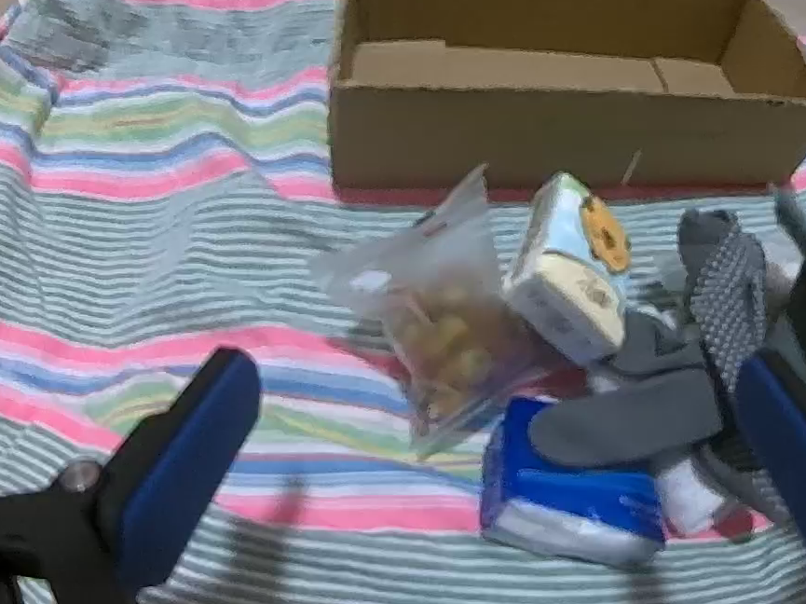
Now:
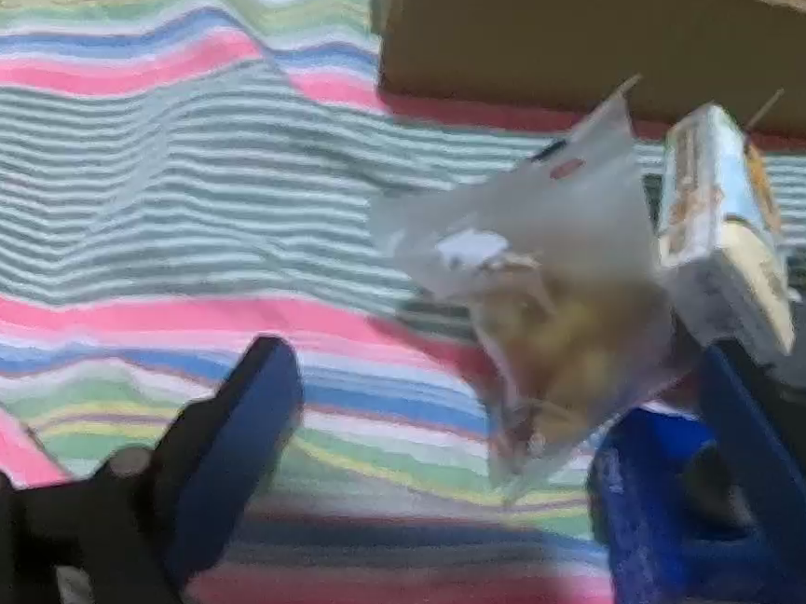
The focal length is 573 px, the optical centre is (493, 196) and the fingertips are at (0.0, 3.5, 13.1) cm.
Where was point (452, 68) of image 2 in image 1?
[380, 167]
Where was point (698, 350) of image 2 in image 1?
[552, 349]
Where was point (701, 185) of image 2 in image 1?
[539, 232]
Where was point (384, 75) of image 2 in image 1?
[335, 175]
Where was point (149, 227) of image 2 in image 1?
[180, 288]
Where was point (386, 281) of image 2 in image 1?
[337, 315]
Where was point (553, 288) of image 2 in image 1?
[428, 305]
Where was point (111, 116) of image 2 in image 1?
[143, 214]
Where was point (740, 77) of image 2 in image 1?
[599, 147]
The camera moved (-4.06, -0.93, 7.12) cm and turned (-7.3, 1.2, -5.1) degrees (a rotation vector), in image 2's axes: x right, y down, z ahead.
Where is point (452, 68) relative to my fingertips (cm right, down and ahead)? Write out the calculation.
Same point in image 1: (380, 167)
Lens distortion: small
Without the rotation = (380, 167) rotated by (7.3, -1.2, 5.1) degrees = (372, 82)
Disparity in x = 372 - 452 = -80 px
Pixels from centre = 372 - 493 = -121 px
Depth = (focal length * move right - pixels from centre * move ahead) / disparity = (573 * (-4.06) - (-121) * 7.12) / (-80) = (-2326.38 - (-861.52)) / (-80) = -1464.86 / (-80) = 18.3 cm
Right of the camera = (x - centre x) * depth / focal length = (452 - 493) * 18.3 / 573 = -1.3 cm
Down from the camera = (y - centre y) * depth / focal length = (68 - 196) * 18.3 / 573 = -4.1 cm
Offset = (right, down, depth) - fingertips = (-1.3, -4.1, 18.3) - (0.0, 3.5, 13.1) = (-1.3, -7.6, 5.2) cm
Between the fingers? no
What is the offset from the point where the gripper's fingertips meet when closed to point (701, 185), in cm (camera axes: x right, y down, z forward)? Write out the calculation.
Same point in image 1: (539, 232)
Lens distortion: small
Without the rotation = (539, 232) rotated by (7.3, -1.2, 5.1) degrees = (527, 162)
Disparity in x = 527 - 701 = -174 px
Pixels from centre = 527 - 493 = 34 px
Depth = (focal length * move right - pixels from centre * move ahead) / disparity = (573 * (-4.06) - 34 * 7.12) / (-174) = (-2326.38 - 242.08) / (-174) = -2568.46 / (-174) = 14.8 cm
Right of the camera ≈ 5.6 cm
Down from the camera ≈ -0.3 cm
Offset = (right, down, depth) - fingertips = (5.6, -0.3, 14.8) - (0.0, 3.5, 13.1) = (5.6, -3.8, 1.7) cm
Between the fingers? no
